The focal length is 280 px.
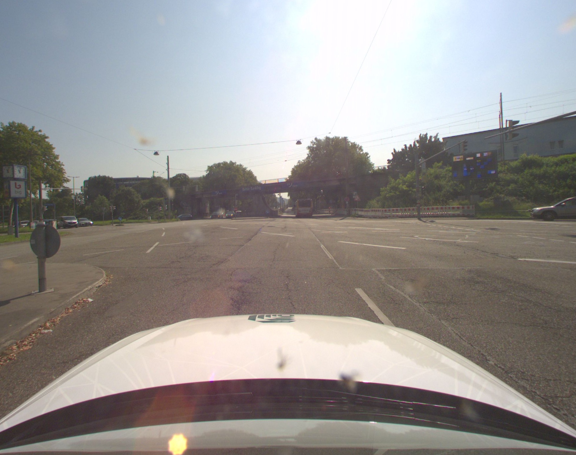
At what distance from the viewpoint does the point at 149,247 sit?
11.4 m

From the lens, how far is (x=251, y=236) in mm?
14917

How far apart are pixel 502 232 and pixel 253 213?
148 feet

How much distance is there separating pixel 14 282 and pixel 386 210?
3182 cm

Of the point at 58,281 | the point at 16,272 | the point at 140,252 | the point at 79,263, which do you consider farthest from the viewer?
the point at 140,252

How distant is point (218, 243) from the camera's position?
1204cm

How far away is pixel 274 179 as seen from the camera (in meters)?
55.4

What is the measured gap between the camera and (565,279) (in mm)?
5928

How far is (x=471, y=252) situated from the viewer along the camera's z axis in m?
9.19

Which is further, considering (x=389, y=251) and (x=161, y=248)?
(x=161, y=248)

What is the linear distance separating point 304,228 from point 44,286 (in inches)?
585

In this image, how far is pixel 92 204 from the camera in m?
73.3

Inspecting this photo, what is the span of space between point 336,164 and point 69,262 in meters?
75.8

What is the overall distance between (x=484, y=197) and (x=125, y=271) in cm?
3458

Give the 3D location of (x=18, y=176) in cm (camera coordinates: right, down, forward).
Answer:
(-1991, -369, 1915)

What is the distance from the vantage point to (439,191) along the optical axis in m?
33.9

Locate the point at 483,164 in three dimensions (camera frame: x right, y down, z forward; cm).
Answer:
(1997, -650, 3032)

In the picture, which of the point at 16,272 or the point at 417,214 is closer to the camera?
the point at 16,272

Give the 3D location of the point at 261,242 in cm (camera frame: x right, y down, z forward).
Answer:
(-121, 61, 1234)

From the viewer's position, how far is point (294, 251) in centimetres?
984

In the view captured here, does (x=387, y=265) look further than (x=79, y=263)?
No

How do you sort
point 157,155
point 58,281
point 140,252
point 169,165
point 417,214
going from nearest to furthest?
point 58,281
point 140,252
point 157,155
point 417,214
point 169,165

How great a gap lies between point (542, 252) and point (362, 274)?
5.97 m
